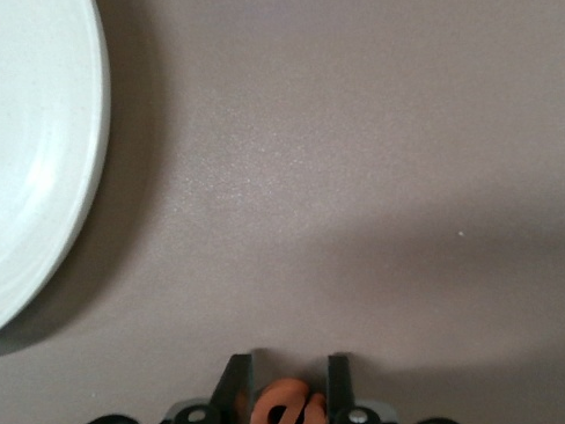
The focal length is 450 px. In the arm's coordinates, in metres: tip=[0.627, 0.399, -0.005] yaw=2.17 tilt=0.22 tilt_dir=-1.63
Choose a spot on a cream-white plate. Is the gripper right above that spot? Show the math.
Cream-white plate: at (29, 85)
Going straight down, the gripper lands at: (291, 382)
Gap right in the image ≈ -0.100 m
Gap up in the image ≈ 0.113 m
Image right, in the arm's axes = (cos(yaw), sin(yaw)) = (cos(2.17), sin(2.17)) = (-0.564, 0.826)
Image up, in the arm's axes = (-sin(yaw), cos(yaw)) = (-0.826, -0.564)
Move = gap right * image right + gap up * image up = -0.100 * (-0.564, 0.826) + 0.113 * (-0.826, -0.564) = (-0.037, -0.146) m
Goal = tip + move = (0.627, 0.399) + (-0.037, -0.146) = (0.590, 0.253) m
Length of the move = sqrt((-0.037)^2 + (-0.146)^2) = 0.151 m
Lined up (within 0.02 m)? 0.151 >= 0.02, so no
